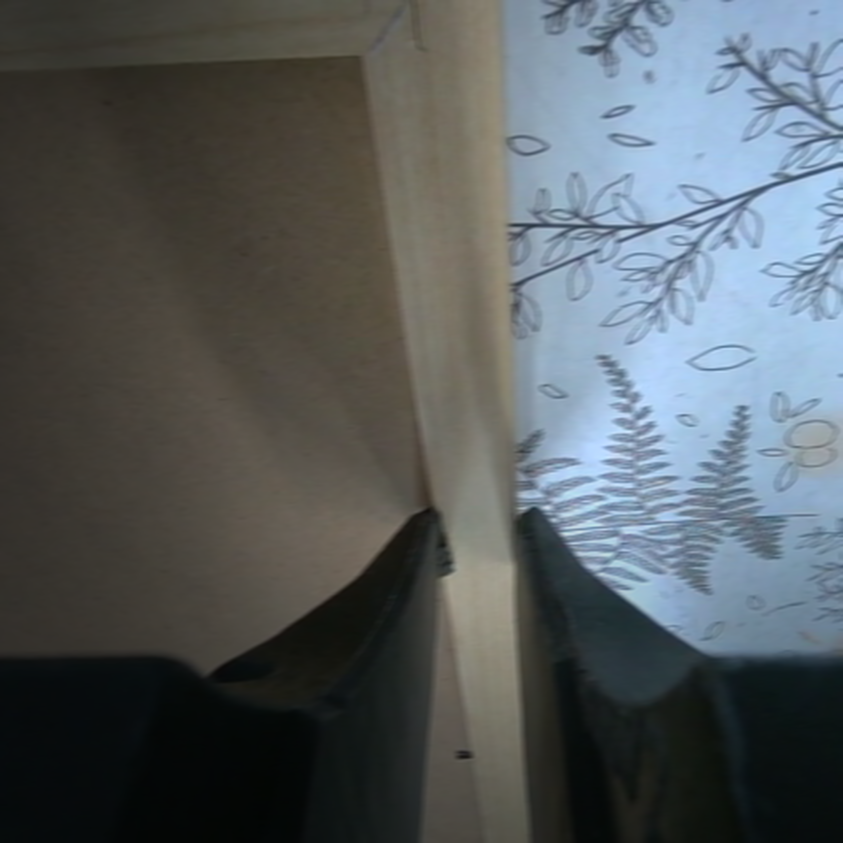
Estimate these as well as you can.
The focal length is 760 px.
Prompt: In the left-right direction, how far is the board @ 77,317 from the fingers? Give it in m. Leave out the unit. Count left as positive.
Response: +0.06

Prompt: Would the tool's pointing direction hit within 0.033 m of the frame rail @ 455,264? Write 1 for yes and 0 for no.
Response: 0

